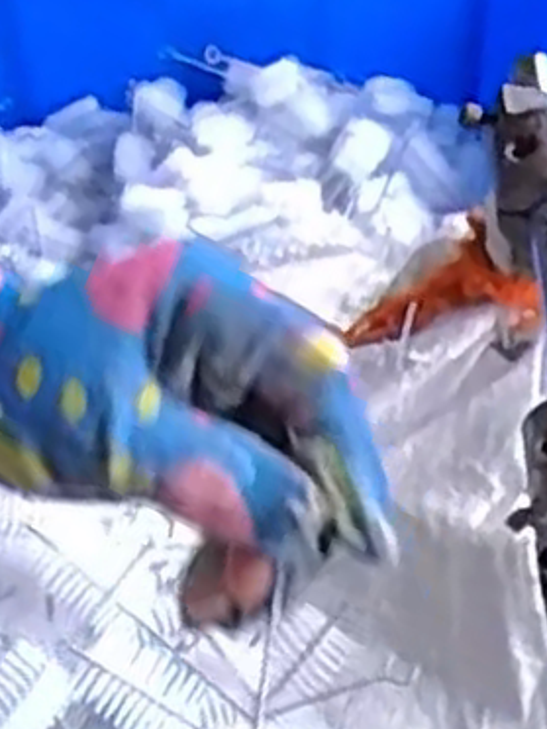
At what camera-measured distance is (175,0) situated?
2.944 ft

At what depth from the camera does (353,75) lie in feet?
3.012

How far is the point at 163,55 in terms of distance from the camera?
917 millimetres

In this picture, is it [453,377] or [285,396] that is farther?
[453,377]

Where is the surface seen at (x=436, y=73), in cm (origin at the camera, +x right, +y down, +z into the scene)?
(11.3, -20.3, 90.4)

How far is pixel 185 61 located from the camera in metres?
0.914

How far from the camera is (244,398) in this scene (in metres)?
0.306

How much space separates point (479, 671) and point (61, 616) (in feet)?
0.468

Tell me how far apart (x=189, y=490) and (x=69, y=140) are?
67.8 centimetres

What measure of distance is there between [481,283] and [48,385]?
244mm

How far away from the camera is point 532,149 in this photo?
17.60 inches

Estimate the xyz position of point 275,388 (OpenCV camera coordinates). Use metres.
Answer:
(0.000, 0.005, 0.303)

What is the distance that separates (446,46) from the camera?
0.894 metres

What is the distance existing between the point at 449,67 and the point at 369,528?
660mm

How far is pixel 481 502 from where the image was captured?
0.474 m

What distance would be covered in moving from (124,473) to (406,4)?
2.173ft

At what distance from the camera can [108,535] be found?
45.1 centimetres

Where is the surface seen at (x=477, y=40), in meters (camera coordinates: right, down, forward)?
(0.139, -0.222, 0.885)

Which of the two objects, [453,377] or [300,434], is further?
[453,377]
